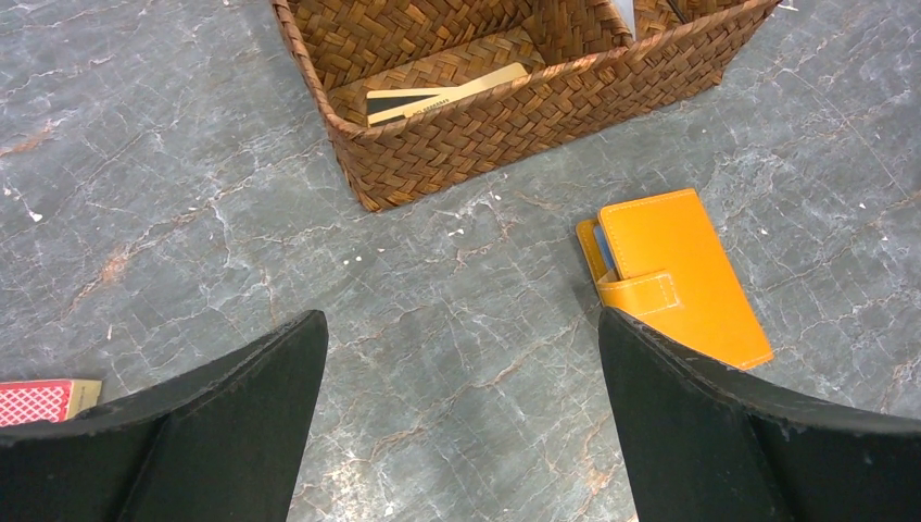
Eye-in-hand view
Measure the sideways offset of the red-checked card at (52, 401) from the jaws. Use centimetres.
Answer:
In the left-right direction, the red-checked card at (52, 401) is displaced from the claw by 19.2 centimetres left.
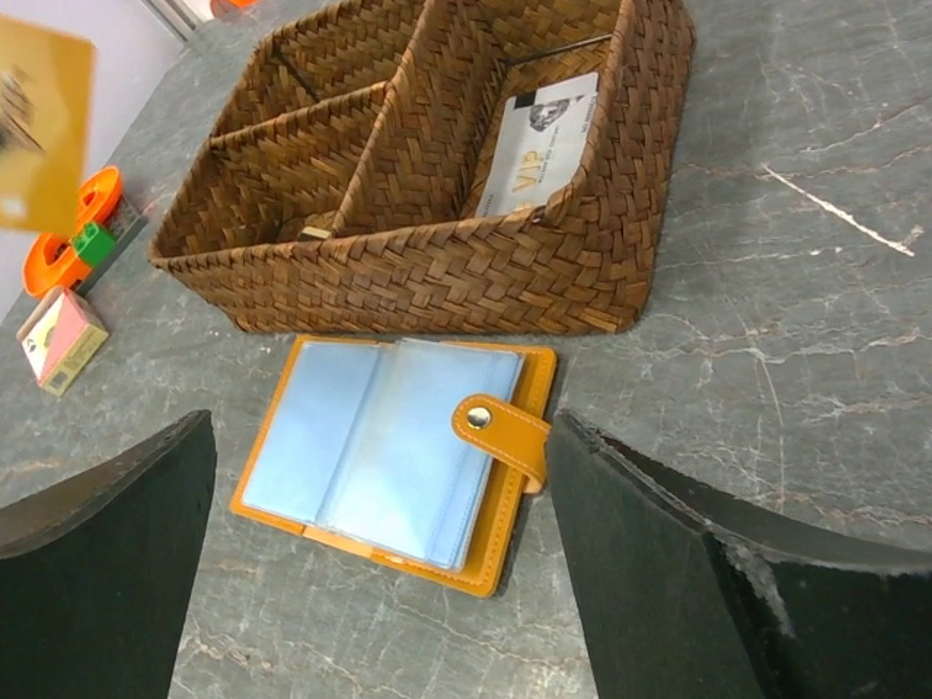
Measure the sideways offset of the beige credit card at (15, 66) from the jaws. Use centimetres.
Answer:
In the left-right direction, the beige credit card at (15, 66) is displaced from the claw by 15.0 centimetres left.
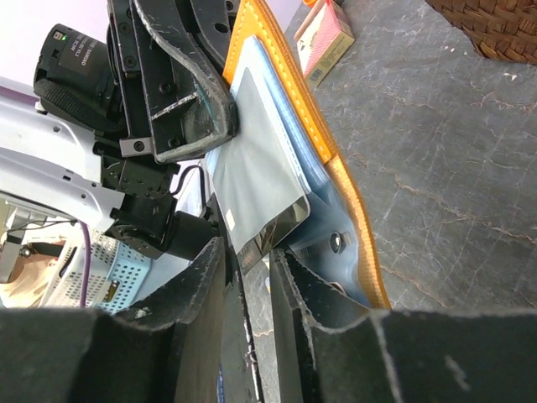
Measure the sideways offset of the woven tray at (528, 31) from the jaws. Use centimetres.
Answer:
In the left-right direction, the woven tray at (528, 31) is displaced from the claw by 13.0 centimetres right.
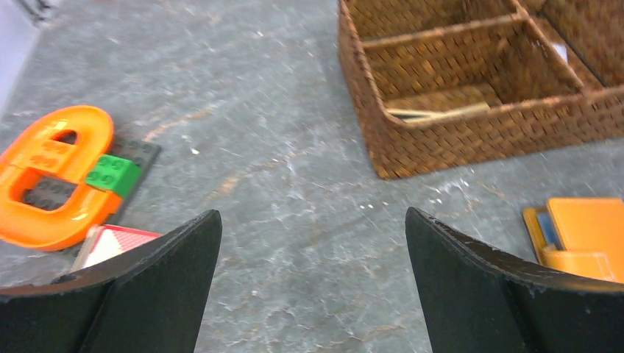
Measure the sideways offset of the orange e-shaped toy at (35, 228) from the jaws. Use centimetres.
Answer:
In the left-right direction, the orange e-shaped toy at (35, 228) is displaced from the claw by 23.5 centimetres left.
